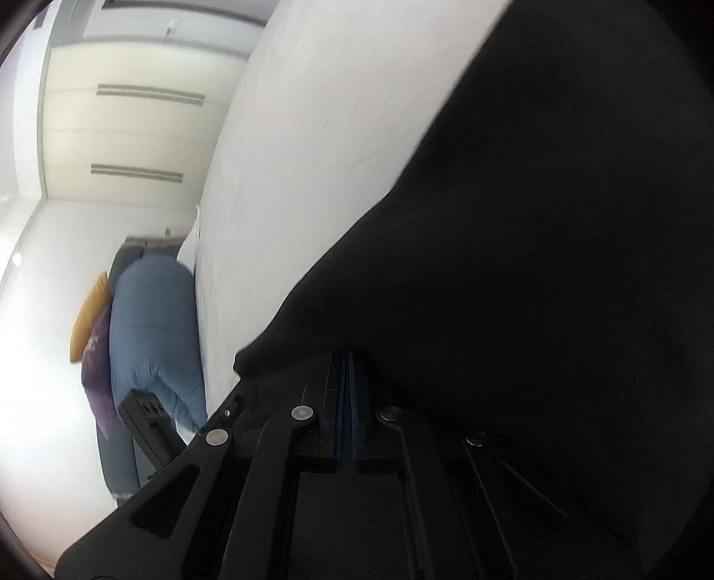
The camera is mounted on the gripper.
Query: Would you say pixel (x=206, y=159) sits under 4000 mm away from the camera?
Result: yes
Query: Estimate depth: pixel (x=263, y=287). In millimetres, please. Just the number.
Result: 246
Query: Given 150 mm, is pixel (x=317, y=97) nearer the camera than that?
Result: no
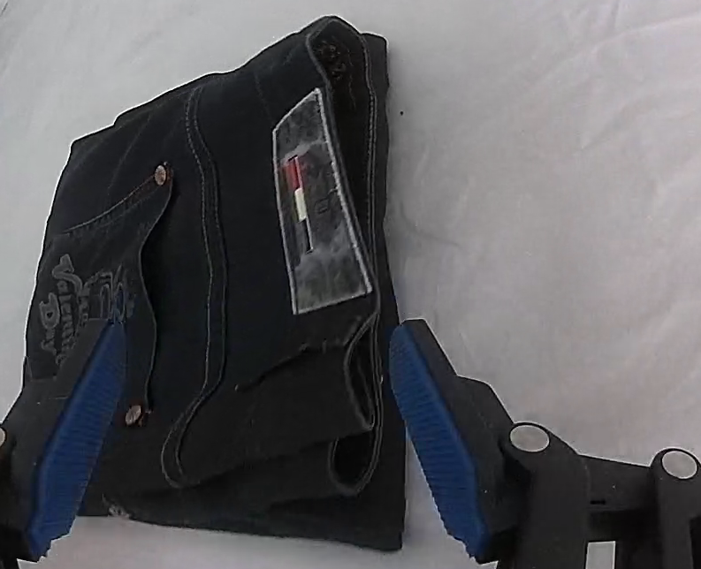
Query: Would you say pixel (x=442, y=486) sits under 60 mm away from the camera?
Result: no
Query: Estimate depth: pixel (x=663, y=534). In millimetres, please. Just the number.
Result: 65
Query: Given 80 mm, is pixel (x=645, y=391) nearer the camera than that?
Result: no
